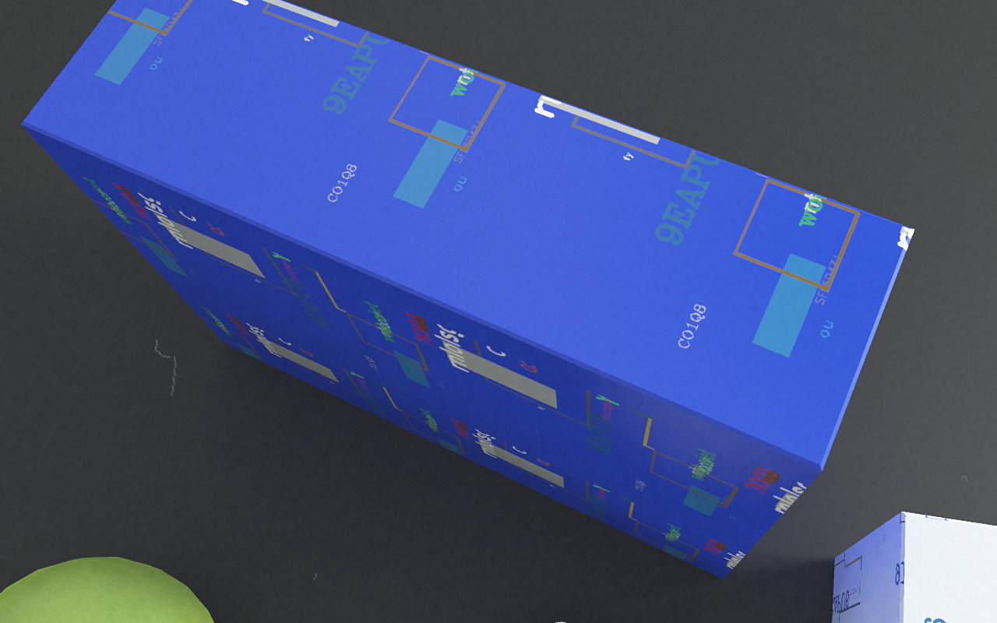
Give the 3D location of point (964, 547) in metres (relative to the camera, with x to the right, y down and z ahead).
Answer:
(0.122, 0.062, 0.256)

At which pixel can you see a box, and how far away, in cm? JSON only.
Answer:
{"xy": [483, 261], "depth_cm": 21.7}

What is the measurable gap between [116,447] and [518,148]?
0.733 ft

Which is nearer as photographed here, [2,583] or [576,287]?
[576,287]

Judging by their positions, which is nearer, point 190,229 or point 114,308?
point 190,229

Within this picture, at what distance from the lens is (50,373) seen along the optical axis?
383 mm

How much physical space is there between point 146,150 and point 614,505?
174 millimetres

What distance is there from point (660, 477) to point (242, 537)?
170 mm

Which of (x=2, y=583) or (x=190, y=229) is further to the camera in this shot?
(x=2, y=583)

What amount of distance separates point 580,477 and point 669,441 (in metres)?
0.08

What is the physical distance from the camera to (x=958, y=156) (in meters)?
0.39

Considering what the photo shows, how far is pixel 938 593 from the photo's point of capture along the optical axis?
0.25 meters

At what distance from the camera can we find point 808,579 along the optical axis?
33.0 centimetres

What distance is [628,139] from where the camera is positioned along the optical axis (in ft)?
0.74

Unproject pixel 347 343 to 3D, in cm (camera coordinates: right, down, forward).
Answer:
(-4.4, 0.9, 28.5)

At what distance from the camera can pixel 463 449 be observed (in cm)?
34.4

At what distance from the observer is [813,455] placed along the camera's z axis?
194 mm

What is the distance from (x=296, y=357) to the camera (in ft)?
1.11
